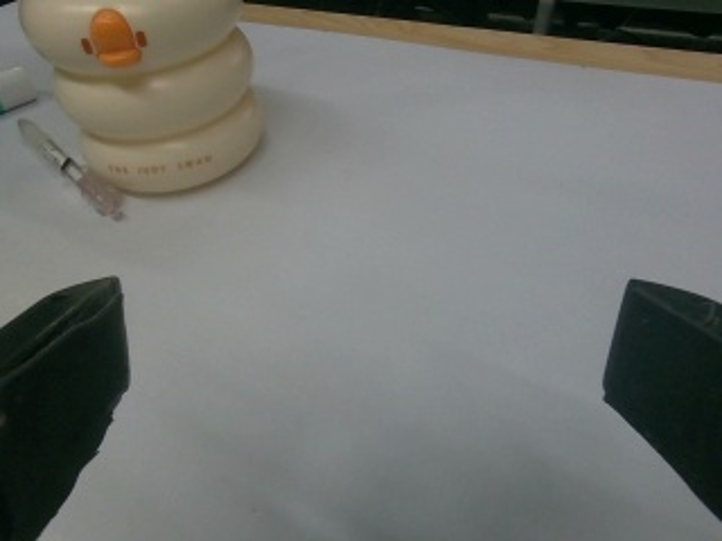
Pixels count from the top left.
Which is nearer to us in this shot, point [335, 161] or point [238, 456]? point [238, 456]
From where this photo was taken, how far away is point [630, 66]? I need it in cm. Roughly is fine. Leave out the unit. 39
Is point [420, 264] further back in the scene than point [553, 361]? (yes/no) Yes.
